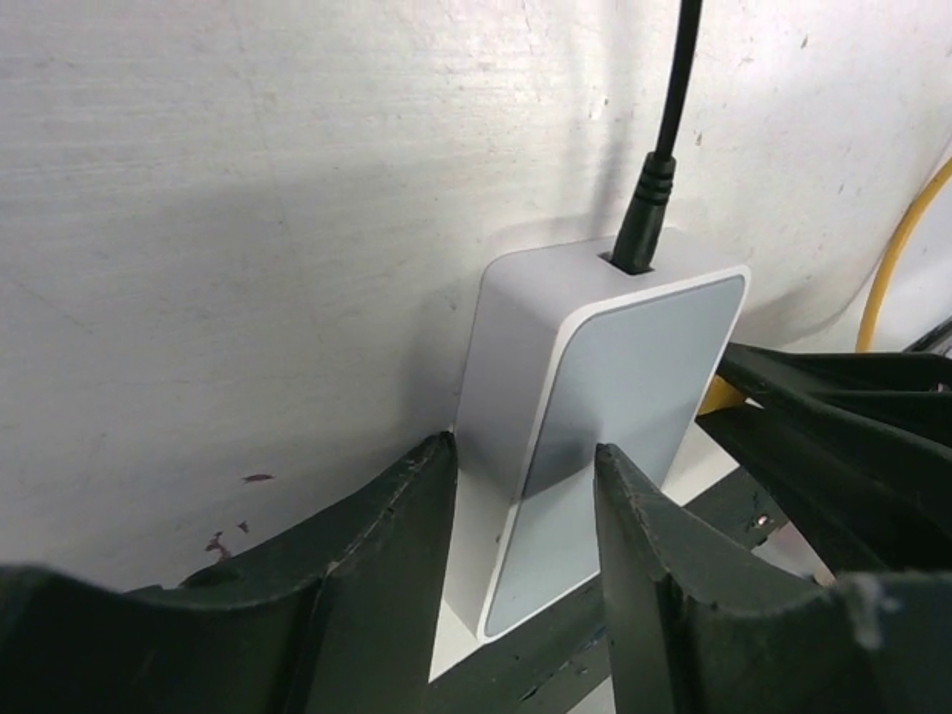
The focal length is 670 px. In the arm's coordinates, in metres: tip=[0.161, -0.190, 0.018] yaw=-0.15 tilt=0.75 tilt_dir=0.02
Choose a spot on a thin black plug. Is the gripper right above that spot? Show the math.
Thin black plug: at (645, 215)
Spot straight below the gripper: (521, 452)
Error right in the picture: about 0.032 m
Error up in the picture: about 0.048 m
Picture right, in the arm's axes = (cos(yaw), sin(yaw)) = (cos(-0.15), sin(-0.15)) = (0.989, -0.149)
Picture up, in the arm's axes = (-sin(yaw), cos(yaw)) = (0.149, 0.989)
Move = error right * picture right + error up * picture up = 0.032 * (0.989, -0.149) + 0.048 * (0.149, 0.989) = (0.039, 0.043) m
Target = tip + move = (0.161, -0.190) + (0.039, 0.043) = (0.200, -0.147) m
Distance to move = sqrt(0.039^2 + 0.043^2) = 0.058 m
Lined up (within 0.02 m)? 0.058 >= 0.02, so no
